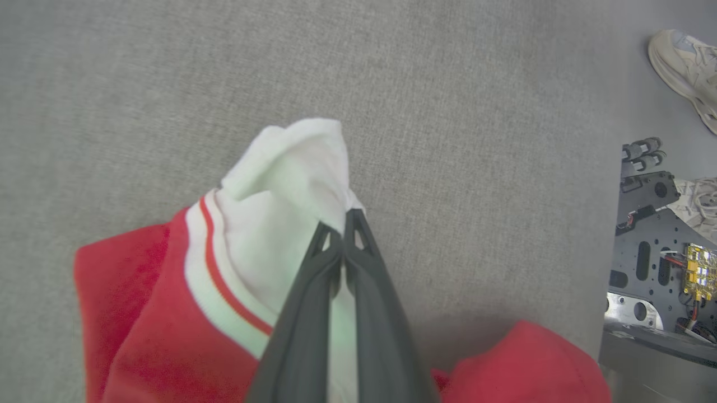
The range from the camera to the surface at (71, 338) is 126 millimeters.
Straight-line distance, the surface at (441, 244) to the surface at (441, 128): 69 millimeters.
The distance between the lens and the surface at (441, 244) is 153 millimeters.
